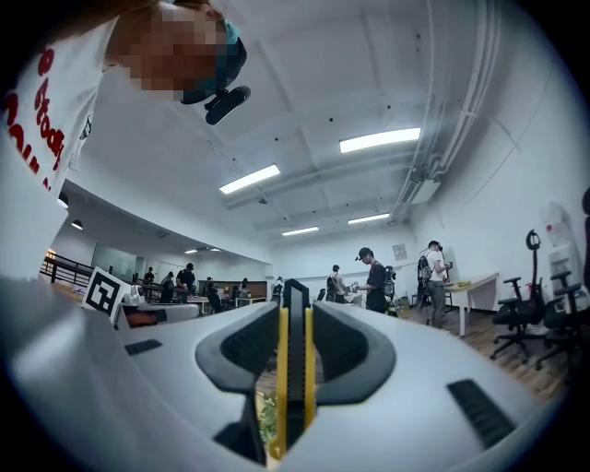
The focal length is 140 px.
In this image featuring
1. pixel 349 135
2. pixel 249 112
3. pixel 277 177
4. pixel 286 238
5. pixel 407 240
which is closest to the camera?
pixel 249 112

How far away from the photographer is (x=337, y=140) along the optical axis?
233.4 cm

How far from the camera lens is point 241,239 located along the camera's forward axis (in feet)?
14.433

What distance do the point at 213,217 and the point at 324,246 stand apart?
12.629 ft

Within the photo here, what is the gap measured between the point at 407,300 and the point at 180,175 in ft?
23.871

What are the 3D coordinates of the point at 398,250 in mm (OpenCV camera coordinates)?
(3526, 538, 4112)

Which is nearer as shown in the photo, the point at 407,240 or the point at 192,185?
the point at 192,185

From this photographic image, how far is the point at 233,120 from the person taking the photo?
1.867 meters

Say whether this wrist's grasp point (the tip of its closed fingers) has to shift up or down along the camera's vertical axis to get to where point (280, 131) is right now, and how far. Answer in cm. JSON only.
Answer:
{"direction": "up", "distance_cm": 190.2}

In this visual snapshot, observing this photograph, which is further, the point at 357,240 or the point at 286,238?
the point at 286,238

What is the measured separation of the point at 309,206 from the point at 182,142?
355.4 cm

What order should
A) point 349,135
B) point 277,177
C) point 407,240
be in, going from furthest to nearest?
point 407,240
point 277,177
point 349,135

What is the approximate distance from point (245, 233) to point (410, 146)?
510.0 centimetres

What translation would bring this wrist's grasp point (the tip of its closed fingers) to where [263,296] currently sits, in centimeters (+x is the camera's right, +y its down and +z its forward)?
(-127.2, 242.0, 512.7)

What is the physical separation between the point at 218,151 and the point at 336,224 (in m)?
4.047

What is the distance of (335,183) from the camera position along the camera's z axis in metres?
3.299

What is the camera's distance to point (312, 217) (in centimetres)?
447.8

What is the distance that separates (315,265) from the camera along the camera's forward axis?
16.743 feet

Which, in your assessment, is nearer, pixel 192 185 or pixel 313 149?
pixel 313 149

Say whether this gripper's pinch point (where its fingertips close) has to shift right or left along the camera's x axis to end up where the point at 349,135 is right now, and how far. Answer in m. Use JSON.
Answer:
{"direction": "right", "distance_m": 1.041}

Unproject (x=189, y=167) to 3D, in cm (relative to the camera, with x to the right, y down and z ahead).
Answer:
(-239.6, -152.5, 253.8)

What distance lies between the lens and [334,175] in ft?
9.488

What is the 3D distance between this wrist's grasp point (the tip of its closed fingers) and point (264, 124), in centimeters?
278.7

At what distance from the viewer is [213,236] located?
3.444m

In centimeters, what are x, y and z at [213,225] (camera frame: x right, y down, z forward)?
(-223.1, -24.9, 348.8)

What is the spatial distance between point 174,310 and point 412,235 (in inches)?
226.55

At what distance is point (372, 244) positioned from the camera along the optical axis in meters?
4.518
